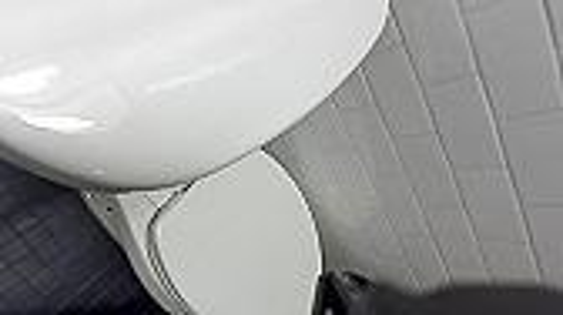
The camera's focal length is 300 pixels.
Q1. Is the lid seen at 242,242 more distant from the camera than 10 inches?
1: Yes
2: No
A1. 1

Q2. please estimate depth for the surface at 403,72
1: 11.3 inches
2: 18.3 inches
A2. 2

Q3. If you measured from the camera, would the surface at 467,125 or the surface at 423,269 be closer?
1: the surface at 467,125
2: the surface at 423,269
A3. 1

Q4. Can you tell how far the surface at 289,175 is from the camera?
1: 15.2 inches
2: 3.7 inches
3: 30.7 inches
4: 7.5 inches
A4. 3

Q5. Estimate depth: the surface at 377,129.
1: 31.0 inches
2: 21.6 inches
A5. 2

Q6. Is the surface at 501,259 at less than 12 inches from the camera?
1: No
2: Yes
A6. 1

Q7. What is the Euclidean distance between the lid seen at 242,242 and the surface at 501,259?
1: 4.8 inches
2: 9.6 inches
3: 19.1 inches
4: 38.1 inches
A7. 3

